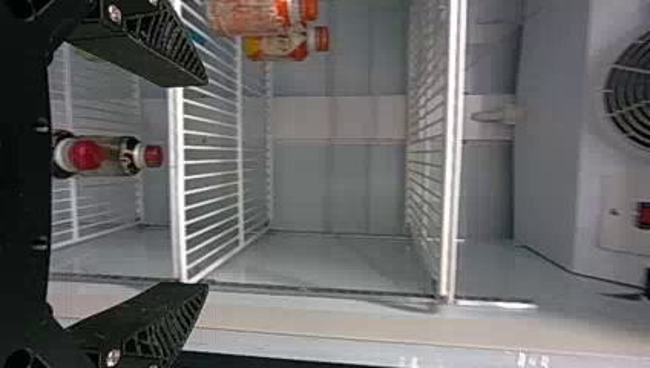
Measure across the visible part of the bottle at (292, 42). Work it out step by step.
Actual size ≈ 12.9 cm
Edge pixels: (244, 42), (328, 42)
Apparent size = 328 - 244 = 84 px
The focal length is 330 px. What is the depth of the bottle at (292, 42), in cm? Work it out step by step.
Distance = focal length · actual size / apparent size = 330 · 12.9 / 84 = 50.7 cm
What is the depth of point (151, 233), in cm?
64.8
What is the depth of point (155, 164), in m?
0.546
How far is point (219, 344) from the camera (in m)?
0.293
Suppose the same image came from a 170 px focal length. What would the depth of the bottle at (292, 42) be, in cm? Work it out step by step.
Distance = focal length · actual size / apparent size = 170 · 12.9 / 84 = 26.1 cm
